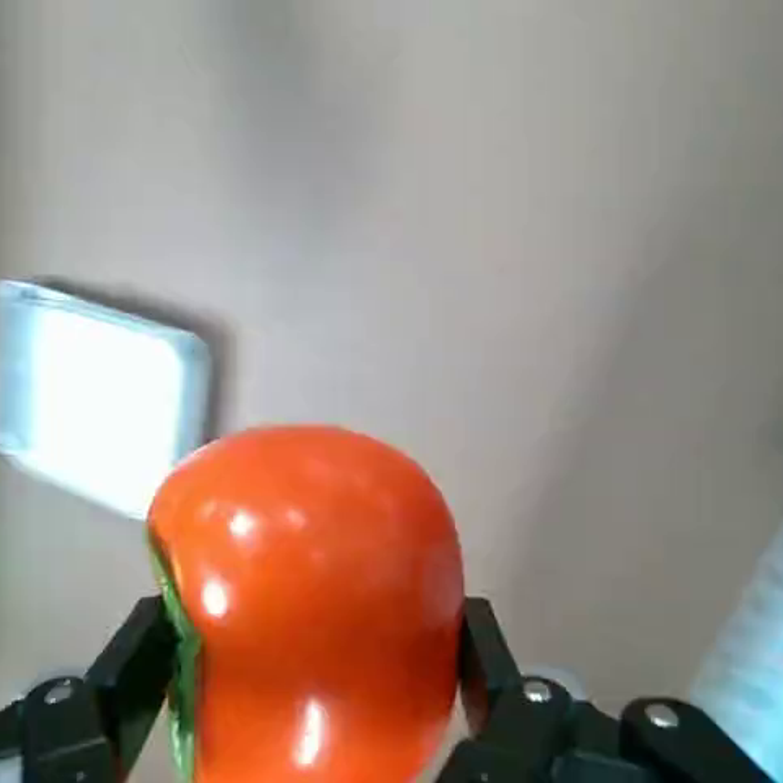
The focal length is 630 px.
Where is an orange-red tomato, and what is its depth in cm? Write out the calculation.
Location: (309, 542)
Endpoints: (181, 604), (462, 604)
Apparent size = 462 − 181 = 281 px
Real size ≈ 5.6 cm
Distance = focal length × real size ÷ apparent size = 630 × 5.6 ÷ 281 = 12.6 cm
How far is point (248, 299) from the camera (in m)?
0.430
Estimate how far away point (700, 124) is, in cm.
30.2
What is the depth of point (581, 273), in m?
0.337
